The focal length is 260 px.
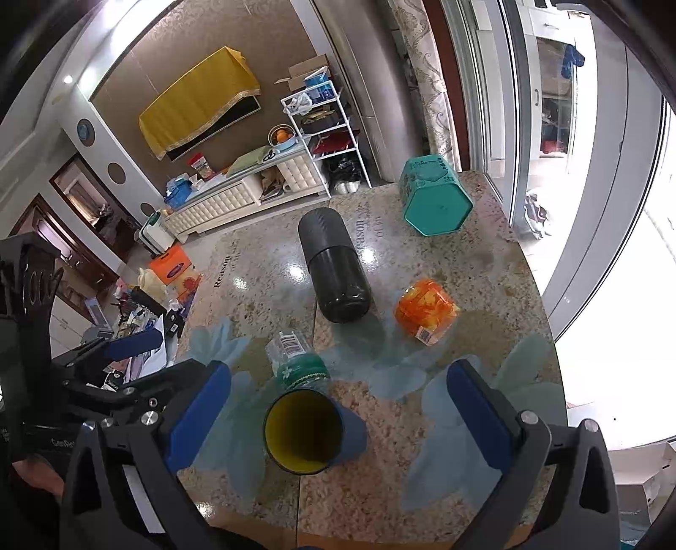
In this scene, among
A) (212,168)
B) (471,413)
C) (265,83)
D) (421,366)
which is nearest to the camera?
(471,413)

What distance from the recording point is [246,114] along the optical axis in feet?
5.143

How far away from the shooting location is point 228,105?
4.741 ft

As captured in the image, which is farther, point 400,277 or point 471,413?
point 400,277

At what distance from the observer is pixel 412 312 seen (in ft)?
0.890

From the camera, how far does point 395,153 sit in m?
1.470

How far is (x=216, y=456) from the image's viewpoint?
303 mm

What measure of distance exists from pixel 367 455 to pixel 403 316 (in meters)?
0.168

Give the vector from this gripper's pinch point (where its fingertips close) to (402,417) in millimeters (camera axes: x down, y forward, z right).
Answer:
(112, 136, 71)

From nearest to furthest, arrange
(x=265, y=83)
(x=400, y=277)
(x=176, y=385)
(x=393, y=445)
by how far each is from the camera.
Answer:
(x=176, y=385)
(x=393, y=445)
(x=400, y=277)
(x=265, y=83)

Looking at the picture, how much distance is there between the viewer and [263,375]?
1.181 ft

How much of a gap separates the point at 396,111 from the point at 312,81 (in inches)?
20.48

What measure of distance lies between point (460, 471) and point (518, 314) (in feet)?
0.665

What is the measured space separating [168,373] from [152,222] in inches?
116.94

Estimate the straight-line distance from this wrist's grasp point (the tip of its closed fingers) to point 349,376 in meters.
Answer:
0.203

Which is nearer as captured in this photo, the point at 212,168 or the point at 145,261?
the point at 212,168

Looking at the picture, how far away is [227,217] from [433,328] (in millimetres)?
2320

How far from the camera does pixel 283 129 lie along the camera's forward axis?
1612 mm

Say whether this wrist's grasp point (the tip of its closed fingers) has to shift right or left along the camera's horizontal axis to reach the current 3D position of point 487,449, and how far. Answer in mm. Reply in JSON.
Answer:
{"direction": "right", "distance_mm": 51}

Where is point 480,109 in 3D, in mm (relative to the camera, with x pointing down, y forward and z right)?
(-1006, 1050, 793)

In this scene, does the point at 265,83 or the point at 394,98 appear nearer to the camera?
the point at 394,98

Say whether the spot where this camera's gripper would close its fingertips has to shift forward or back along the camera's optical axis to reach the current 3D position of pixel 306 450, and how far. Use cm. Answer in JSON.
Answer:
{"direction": "forward", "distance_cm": 9.9}

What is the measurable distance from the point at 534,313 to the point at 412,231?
23.3cm

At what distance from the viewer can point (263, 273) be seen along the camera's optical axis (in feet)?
1.588

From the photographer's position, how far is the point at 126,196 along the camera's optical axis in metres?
2.172

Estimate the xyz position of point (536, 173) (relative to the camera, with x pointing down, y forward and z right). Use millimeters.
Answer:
(-778, 1264, 1337)

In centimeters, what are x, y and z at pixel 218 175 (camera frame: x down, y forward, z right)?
(-99.1, 197.5, -108.2)
